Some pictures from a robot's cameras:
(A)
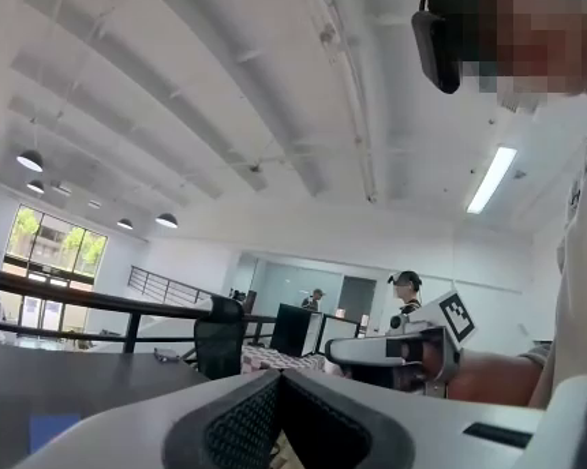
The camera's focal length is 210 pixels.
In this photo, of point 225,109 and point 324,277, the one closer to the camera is point 225,109.
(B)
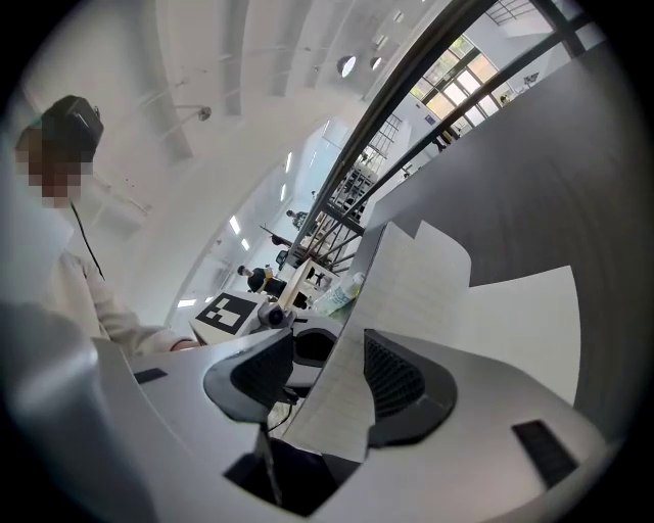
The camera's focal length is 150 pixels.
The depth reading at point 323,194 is 3.0 feet.
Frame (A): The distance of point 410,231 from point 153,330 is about 14.0 feet.
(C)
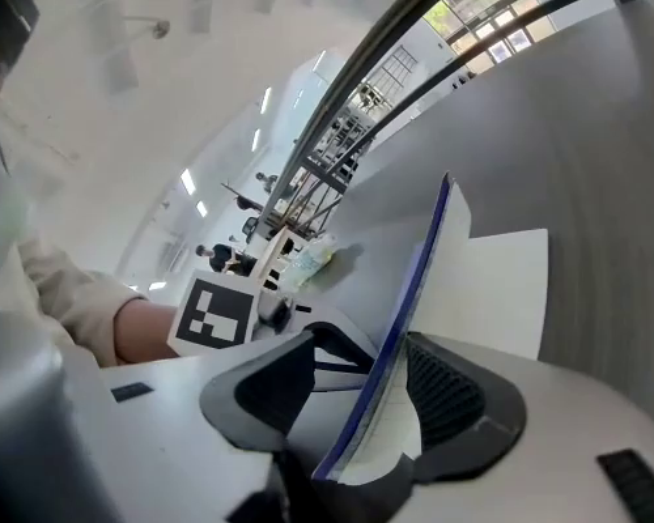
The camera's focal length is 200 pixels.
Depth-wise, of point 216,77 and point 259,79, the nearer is point 216,77.
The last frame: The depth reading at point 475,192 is 0.6 feet.
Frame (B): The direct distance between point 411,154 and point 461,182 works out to 1.2 feet.
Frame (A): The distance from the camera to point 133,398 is 1.5 feet.
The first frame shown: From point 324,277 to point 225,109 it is 14.2 feet.
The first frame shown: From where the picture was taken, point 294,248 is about 13.8 feet away.
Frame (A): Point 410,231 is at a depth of 11.2 feet.
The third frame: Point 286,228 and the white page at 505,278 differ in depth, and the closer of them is the white page at 505,278.
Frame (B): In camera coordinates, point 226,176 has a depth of 7.4 feet.
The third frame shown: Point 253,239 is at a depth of 8.6 feet.
